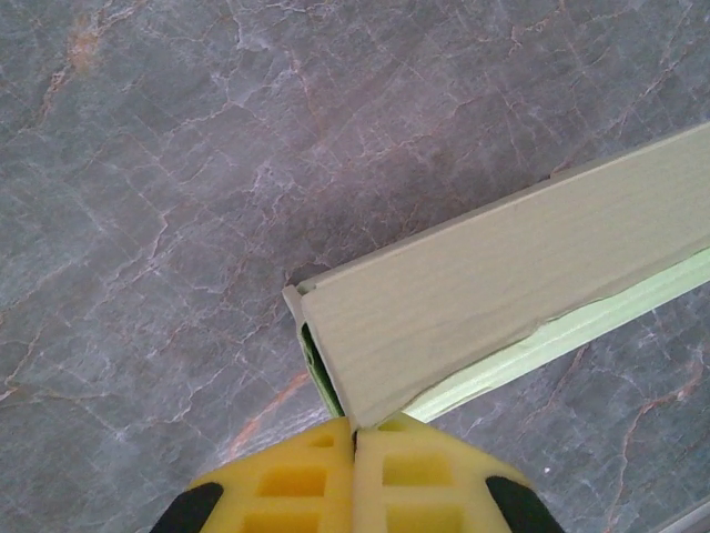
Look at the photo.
How much distance separates the camera from the spot at pixel 645,319?
=> 25.0 centimeters from the camera.
How far are the spot at pixel 304,283 and the spot at pixel 133,272 from each other?
=> Somewhere around 7.4 centimeters.
what depth is the spot at pixel 69,126 at
=> Estimated at 17.6 centimeters.
Taking 10 centimeters as the threshold, is the spot at pixel 156,468 beyond it from the camera?
=> yes
